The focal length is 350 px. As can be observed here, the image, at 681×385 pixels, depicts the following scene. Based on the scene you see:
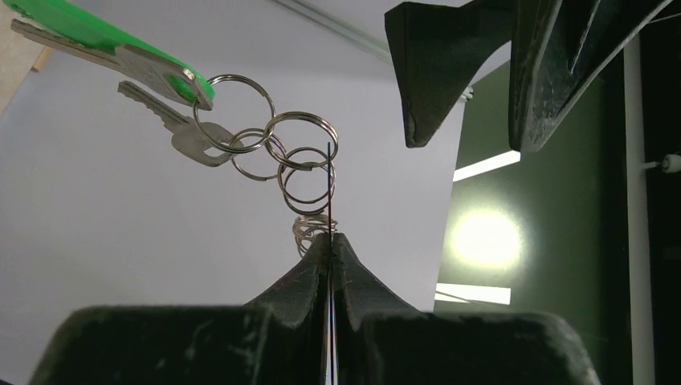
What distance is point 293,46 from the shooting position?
85.3cm

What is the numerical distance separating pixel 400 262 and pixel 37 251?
71.5 centimetres

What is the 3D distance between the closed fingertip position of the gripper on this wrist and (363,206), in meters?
0.697

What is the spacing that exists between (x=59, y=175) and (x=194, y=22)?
1.380 feet

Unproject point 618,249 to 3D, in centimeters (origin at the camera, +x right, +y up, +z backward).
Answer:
(117.8, -23.0, -145.4)

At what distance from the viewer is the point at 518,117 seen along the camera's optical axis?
124mm

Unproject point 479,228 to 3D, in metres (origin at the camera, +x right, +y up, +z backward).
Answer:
(0.477, -0.115, -1.190)

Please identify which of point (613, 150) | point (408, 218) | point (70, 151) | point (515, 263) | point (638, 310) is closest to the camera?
point (70, 151)

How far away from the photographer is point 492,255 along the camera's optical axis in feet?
3.899

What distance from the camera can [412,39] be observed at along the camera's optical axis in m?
0.188

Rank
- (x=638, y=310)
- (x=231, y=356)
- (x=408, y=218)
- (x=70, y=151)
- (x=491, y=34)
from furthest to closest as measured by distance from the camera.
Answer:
(x=638, y=310), (x=408, y=218), (x=70, y=151), (x=491, y=34), (x=231, y=356)

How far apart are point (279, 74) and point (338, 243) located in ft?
2.516

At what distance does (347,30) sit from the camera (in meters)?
0.905

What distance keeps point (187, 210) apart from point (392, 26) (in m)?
0.604

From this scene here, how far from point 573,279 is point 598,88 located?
969 mm

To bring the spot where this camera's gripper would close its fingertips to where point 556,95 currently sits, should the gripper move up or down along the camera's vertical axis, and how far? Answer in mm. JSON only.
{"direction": "up", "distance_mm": 57}

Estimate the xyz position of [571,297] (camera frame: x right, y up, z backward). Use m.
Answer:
(0.872, -0.387, -1.299)

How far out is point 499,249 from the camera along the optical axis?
3.959ft

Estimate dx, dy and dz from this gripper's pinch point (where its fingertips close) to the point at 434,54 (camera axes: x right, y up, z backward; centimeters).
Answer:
(5.6, 9.9, -4.4)

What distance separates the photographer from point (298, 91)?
0.834 metres

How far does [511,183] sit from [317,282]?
136.6 centimetres

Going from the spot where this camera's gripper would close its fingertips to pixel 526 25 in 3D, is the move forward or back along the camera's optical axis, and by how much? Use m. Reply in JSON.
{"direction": "back", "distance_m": 0.031}

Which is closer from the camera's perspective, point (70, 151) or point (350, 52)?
point (70, 151)

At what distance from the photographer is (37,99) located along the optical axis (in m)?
0.617

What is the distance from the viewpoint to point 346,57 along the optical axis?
0.910 m

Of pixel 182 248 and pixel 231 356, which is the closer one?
pixel 231 356
